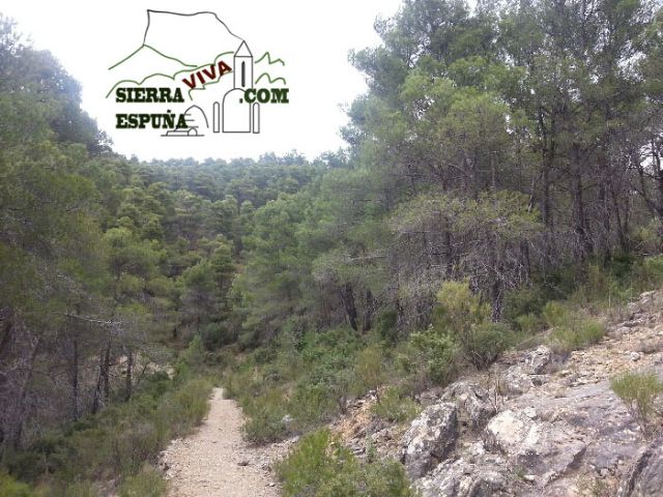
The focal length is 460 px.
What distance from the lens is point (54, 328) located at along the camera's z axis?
975cm

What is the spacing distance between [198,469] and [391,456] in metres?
4.85

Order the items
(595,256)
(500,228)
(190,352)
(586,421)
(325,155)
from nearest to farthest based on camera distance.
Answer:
(586,421), (500,228), (595,256), (325,155), (190,352)

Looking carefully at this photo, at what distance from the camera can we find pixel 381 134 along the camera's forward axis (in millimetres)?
11922

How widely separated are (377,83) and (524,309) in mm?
8429

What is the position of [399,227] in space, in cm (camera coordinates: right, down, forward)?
(159, -50, 1068)

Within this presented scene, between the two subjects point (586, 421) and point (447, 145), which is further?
point (447, 145)

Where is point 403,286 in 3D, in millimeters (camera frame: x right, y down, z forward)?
(1692, 888, 10727)

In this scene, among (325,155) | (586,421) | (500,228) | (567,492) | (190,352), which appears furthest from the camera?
(190,352)

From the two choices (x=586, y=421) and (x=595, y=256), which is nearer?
(x=586, y=421)

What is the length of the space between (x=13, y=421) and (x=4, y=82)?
7.73 meters

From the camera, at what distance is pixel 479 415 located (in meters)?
5.79

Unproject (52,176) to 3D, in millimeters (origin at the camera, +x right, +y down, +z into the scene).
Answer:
(-4847, -1250, 7926)

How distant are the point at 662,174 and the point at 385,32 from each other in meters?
8.94

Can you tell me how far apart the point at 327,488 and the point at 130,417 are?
1042cm

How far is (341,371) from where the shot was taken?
1110 cm

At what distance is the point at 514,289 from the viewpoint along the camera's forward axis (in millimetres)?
10805

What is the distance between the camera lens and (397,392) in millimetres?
7730

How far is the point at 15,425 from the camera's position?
35.8 feet

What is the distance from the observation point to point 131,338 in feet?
42.0

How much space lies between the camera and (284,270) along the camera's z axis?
22.1 meters

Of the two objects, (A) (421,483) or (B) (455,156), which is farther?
(B) (455,156)

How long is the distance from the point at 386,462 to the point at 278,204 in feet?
66.1
